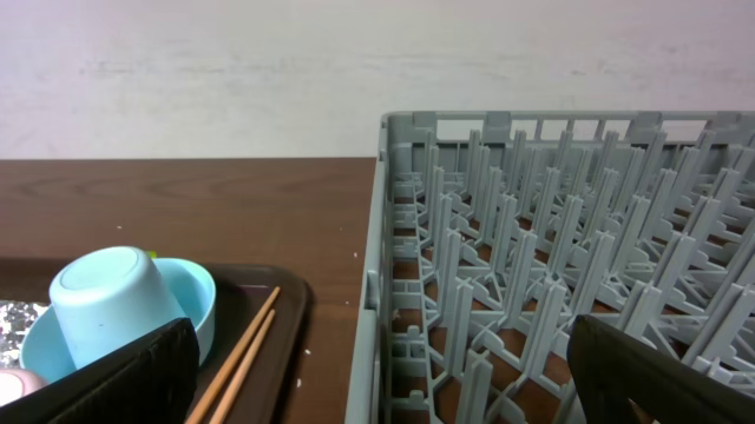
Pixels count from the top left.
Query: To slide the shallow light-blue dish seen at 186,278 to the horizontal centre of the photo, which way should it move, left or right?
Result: right
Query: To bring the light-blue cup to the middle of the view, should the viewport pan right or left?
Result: left
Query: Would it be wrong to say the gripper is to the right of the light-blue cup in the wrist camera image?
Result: no
